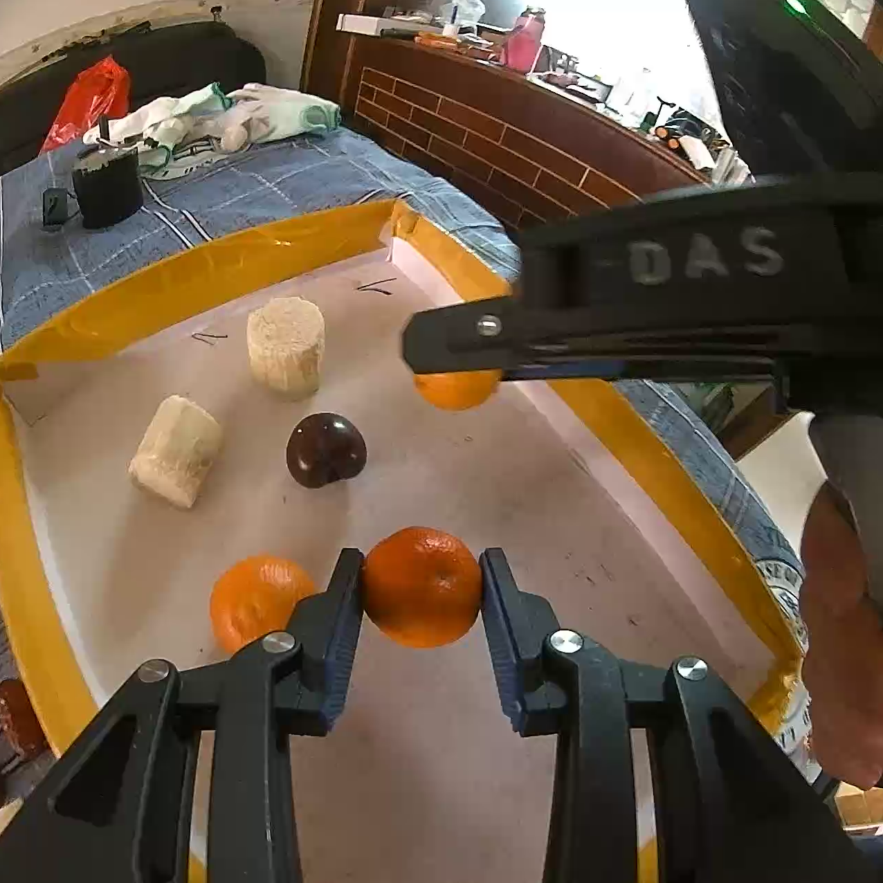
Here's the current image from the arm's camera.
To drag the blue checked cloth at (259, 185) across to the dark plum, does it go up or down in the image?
Down

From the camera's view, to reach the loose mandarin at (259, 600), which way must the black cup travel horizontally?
Right

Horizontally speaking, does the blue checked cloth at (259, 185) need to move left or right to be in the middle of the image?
Right

